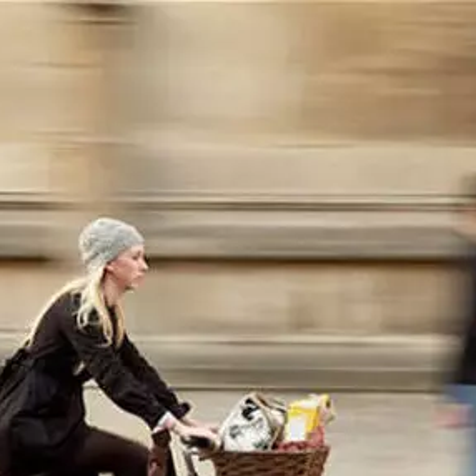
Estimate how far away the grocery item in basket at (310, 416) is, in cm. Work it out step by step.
Edges: (285, 416), (332, 416)
Actual span ≈ 14.5 cm
Apparent span = 332 - 285 = 47 px
Focal length ≈ 3470 px
Distance from the camera = focal length * actual span / apparent span = 3470 * 14.5 / 47 = 1070.5 cm
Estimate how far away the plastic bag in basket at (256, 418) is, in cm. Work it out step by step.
Edges: (221, 423), (285, 423)
Actual span ≈ 19.7 cm
Apparent span = 285 - 221 = 64 px
Distance from the camera = focal length * actual span / apparent span = 3470 * 19.7 / 64 = 1068.1 cm
